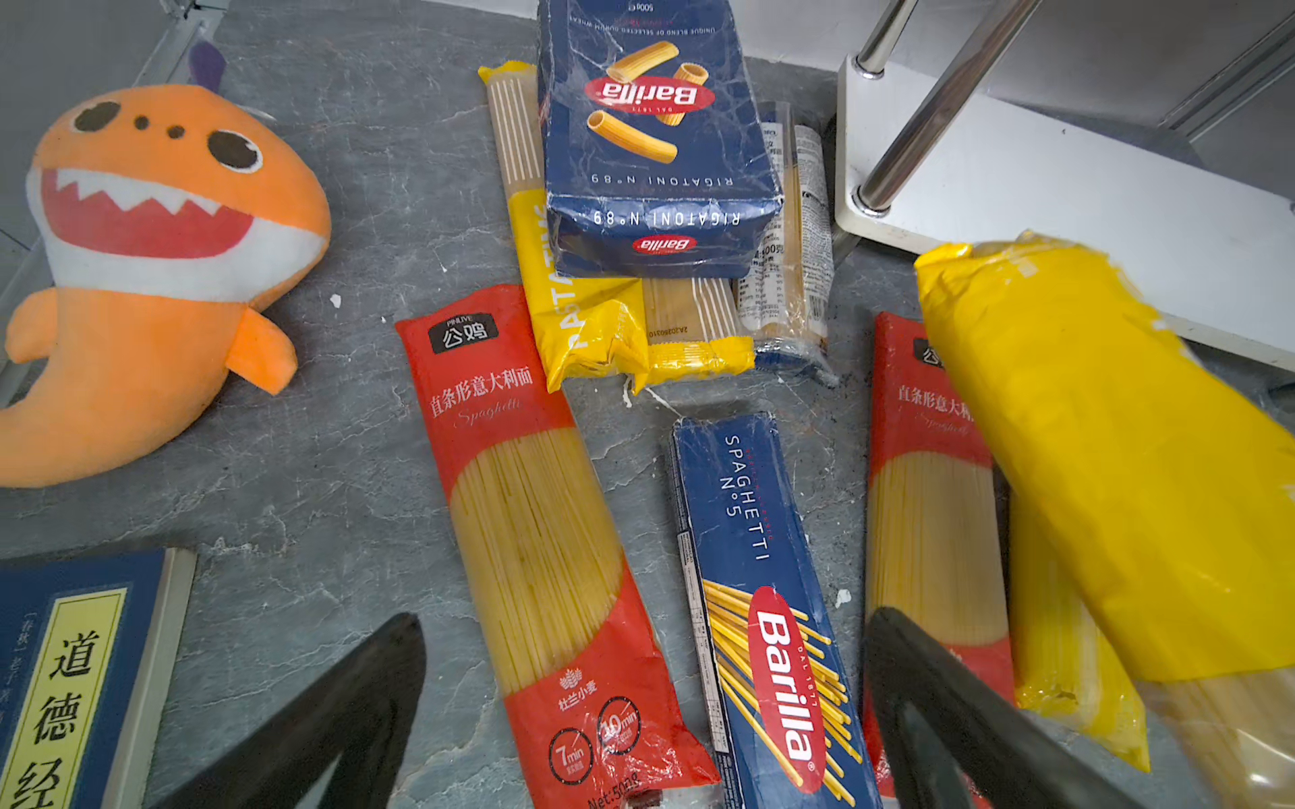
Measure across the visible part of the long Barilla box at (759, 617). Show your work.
Physical span ≈ 7.4 cm
Edge pixels: (694, 632), (824, 604)
Apparent span = √((824 − 694)² + (632 − 604)²) = 133 px
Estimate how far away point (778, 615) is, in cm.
23.9
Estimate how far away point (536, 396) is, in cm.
27.7
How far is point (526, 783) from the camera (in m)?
0.21
